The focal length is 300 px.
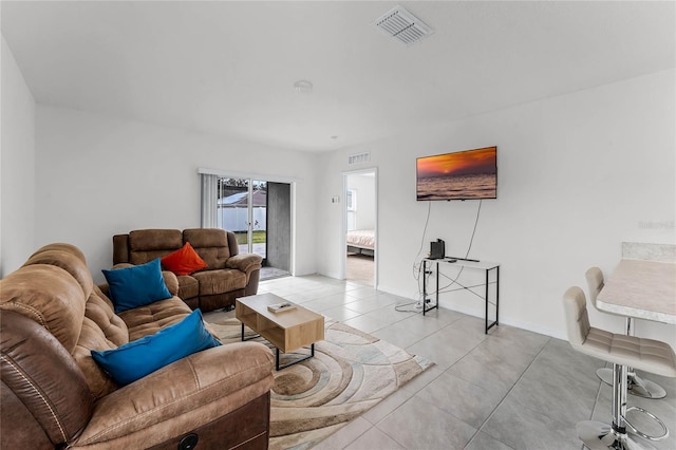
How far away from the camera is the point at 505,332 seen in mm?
3338

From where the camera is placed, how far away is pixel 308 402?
2.10m

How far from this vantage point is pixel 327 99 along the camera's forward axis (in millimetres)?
3311

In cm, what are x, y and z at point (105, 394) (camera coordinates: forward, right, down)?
(117, -92, 67)

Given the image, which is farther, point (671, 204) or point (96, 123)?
point (96, 123)

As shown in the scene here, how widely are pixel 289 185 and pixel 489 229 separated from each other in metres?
3.89

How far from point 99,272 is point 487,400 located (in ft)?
15.3

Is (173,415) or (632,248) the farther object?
(632,248)

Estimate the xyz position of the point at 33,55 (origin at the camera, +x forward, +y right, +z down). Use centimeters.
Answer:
(243, -250, -139)

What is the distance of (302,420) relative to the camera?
1.92 metres

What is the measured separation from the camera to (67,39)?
2.20 m

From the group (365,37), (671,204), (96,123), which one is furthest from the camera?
(96,123)

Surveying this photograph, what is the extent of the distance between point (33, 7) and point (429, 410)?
3.67m

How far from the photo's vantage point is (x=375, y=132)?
4.62 m

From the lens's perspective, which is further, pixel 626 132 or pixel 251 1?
pixel 626 132

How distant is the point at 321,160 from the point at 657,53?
4.84m

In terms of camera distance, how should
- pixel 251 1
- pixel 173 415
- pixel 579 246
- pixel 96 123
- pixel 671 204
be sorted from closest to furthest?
pixel 173 415
pixel 251 1
pixel 671 204
pixel 579 246
pixel 96 123

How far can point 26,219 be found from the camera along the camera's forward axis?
309 centimetres

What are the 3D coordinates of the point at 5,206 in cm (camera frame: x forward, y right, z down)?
(231, -259, -14)

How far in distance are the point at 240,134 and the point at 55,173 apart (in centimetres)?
236

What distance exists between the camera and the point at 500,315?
11.9 feet

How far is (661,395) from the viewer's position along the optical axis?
216 centimetres

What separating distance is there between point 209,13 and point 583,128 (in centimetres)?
353
